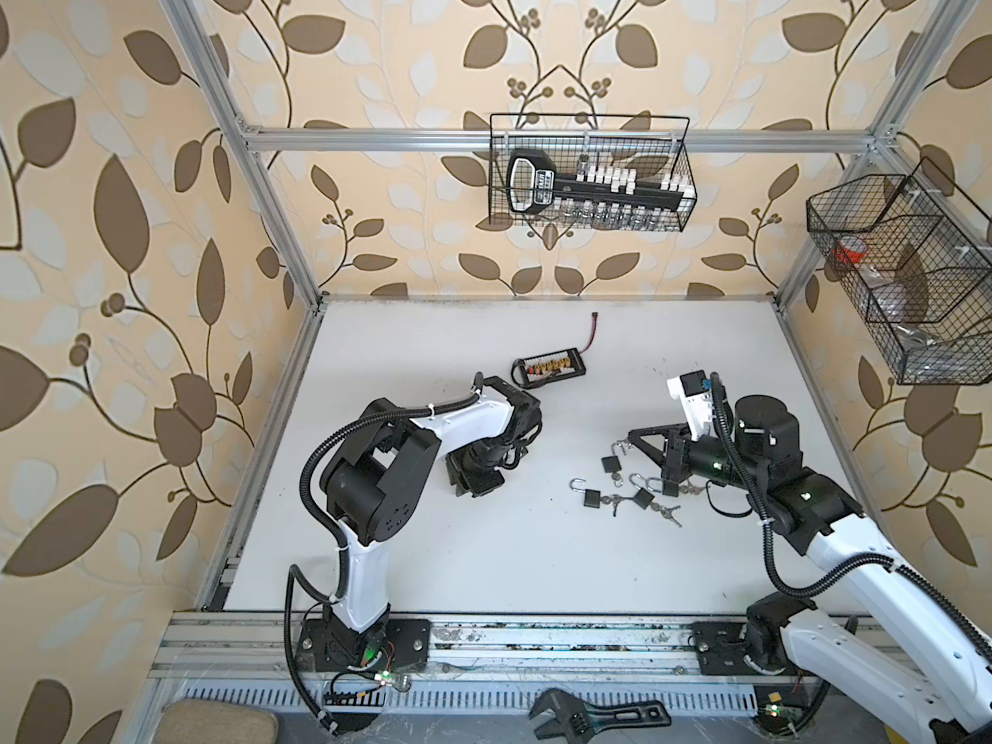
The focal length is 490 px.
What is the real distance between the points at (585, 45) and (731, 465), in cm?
70.6
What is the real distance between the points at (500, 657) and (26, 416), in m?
0.683
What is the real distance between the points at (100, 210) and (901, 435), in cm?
130.2
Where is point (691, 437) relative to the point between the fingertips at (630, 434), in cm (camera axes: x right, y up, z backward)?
6.5, 1.0, 8.0
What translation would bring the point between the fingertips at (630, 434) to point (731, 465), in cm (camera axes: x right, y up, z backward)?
10.6, -2.2, 11.0
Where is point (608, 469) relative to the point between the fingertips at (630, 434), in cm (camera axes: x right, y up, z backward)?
0.1, -10.0, -19.0
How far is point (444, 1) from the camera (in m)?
0.780
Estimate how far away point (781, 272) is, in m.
1.194
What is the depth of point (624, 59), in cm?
84.3
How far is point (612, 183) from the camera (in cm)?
83.8
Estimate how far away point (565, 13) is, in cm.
79.0
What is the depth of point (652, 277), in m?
1.221
